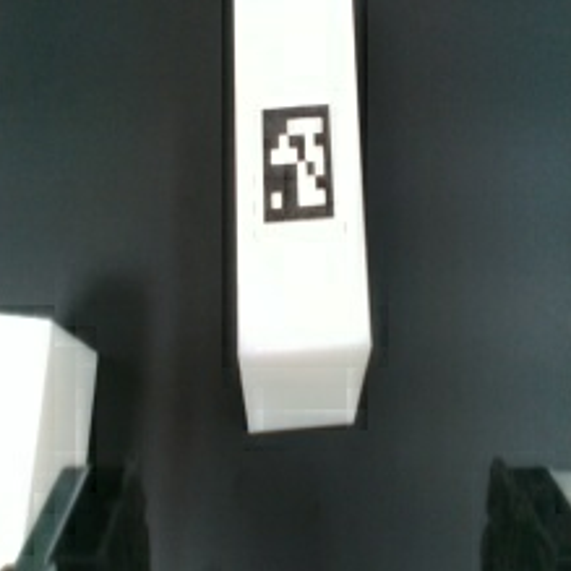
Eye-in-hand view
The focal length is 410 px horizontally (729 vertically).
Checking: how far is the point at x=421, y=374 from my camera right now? About 142 mm.
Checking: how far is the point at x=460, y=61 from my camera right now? About 160 mm.
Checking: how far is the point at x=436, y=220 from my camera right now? About 150 mm.
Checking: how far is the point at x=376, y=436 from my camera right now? About 139 mm.
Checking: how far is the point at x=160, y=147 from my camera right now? About 154 mm.
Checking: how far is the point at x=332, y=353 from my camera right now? About 110 mm.
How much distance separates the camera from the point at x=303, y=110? About 120 mm.
